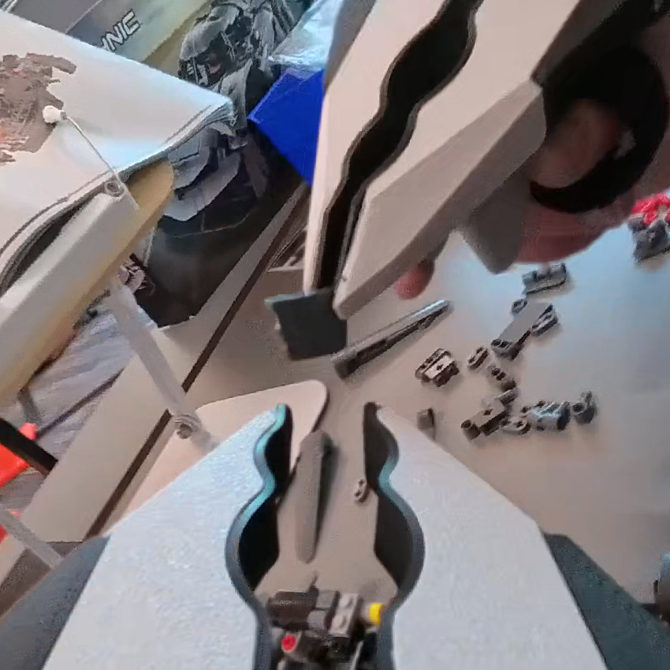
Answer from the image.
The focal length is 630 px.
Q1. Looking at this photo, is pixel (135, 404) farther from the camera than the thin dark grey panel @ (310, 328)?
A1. Yep

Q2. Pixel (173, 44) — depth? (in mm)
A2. 740

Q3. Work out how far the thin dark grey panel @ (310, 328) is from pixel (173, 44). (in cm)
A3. 67.1

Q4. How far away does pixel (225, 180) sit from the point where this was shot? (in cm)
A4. 76.9

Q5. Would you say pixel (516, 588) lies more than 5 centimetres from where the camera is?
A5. Yep

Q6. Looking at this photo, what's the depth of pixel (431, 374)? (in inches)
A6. 14.7

